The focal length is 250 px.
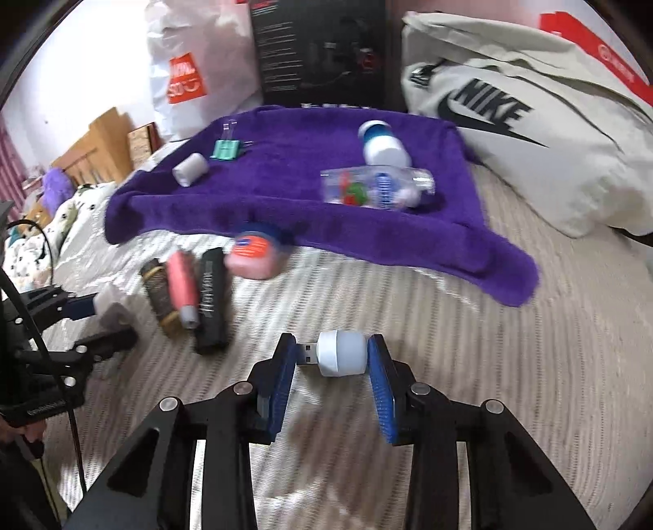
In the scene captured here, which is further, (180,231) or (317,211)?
(180,231)

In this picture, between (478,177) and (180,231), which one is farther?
(478,177)

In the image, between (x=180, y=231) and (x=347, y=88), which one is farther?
(x=347, y=88)

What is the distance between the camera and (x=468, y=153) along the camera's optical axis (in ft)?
0.77

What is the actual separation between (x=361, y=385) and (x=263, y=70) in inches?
17.38

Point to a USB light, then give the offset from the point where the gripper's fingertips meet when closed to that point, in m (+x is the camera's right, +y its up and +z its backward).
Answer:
(337, 352), offset (0.001, 0.003, 0.022)

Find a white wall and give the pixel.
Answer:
(82, 73)

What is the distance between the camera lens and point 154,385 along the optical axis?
4.69 inches

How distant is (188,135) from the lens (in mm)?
357

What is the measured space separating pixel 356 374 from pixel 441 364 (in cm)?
4.7

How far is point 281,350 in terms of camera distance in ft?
0.34

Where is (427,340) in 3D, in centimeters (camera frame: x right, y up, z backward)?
(5.3, -3.5, -13.0)

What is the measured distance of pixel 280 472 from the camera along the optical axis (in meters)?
0.09

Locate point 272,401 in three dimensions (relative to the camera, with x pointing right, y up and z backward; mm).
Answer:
(-19, -39, -71)

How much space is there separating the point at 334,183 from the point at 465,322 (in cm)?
12.2

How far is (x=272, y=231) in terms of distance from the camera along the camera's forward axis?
0.531ft

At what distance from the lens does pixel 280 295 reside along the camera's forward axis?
0.505ft

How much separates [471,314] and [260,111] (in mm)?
355

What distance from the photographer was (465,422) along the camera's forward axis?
0.202 feet
